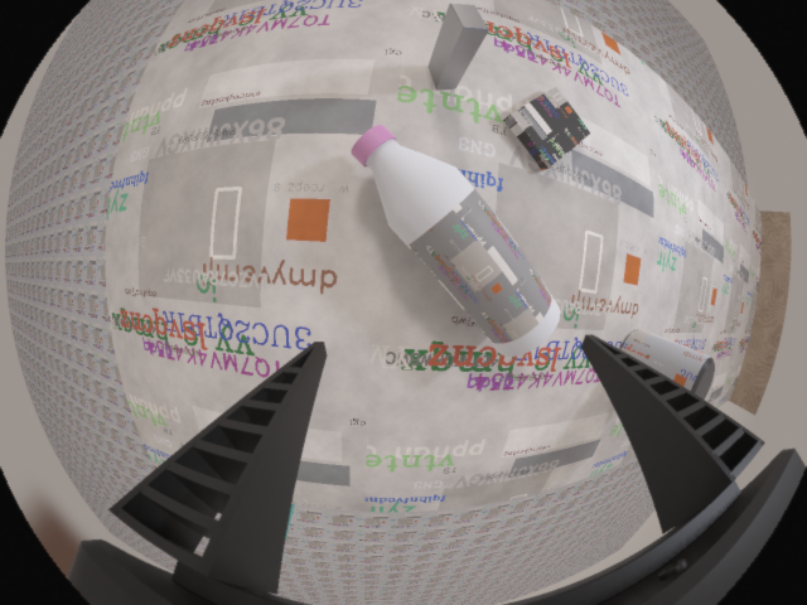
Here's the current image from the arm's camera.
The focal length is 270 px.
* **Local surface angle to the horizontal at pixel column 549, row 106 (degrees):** 0°
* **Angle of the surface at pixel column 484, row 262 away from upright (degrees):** 81°
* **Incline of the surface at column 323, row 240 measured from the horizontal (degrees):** 0°
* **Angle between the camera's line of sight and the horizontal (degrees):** 78°
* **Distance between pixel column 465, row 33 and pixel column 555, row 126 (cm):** 13 centimeters
